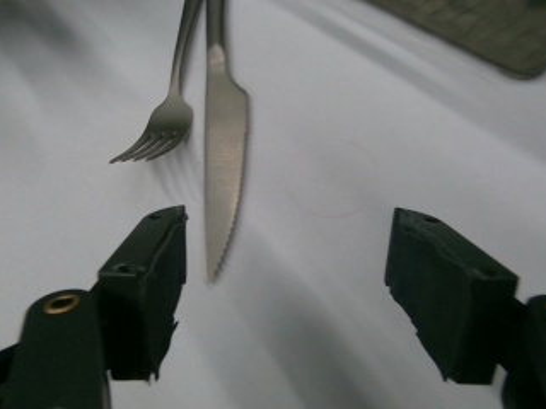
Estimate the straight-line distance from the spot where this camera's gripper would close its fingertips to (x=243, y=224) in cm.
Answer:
4.2

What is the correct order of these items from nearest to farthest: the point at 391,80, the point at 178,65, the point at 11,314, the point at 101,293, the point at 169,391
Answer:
the point at 101,293
the point at 169,391
the point at 11,314
the point at 391,80
the point at 178,65

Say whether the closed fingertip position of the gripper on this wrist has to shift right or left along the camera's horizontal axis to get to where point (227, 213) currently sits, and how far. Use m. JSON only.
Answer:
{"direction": "left", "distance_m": 0.021}

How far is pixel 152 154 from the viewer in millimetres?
174

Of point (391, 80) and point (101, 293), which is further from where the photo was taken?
point (391, 80)

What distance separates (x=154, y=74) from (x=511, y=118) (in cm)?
17.6

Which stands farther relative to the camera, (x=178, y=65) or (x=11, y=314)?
(x=178, y=65)

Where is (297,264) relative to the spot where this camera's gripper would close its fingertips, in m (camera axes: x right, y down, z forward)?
(0.007, 0.014, 0.029)

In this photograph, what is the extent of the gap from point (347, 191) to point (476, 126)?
63mm

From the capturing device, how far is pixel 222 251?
0.483 feet

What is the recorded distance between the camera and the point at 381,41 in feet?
0.635

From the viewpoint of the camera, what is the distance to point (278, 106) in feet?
0.594

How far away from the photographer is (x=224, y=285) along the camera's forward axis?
141mm

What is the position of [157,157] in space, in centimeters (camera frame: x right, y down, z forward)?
(-5.5, -2.2, 17.4)

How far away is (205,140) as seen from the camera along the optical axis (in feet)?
0.572

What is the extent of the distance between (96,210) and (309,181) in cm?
9.7

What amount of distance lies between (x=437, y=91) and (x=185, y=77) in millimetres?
126

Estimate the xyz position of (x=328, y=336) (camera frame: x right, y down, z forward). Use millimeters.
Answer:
(19, 45, 128)

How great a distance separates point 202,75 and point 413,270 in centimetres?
15.5

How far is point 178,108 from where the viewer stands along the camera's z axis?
18.6 centimetres

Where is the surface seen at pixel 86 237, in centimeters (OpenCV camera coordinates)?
(-8.3, 1.5, 15.8)

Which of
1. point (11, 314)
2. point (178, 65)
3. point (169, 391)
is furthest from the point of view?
point (178, 65)

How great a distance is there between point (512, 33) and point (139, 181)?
0.174 meters

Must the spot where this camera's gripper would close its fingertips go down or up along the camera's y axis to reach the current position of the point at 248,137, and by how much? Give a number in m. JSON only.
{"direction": "up", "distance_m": 0.040}

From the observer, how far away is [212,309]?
137 millimetres

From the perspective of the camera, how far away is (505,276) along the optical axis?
69 millimetres

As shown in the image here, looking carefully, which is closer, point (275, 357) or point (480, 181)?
point (275, 357)
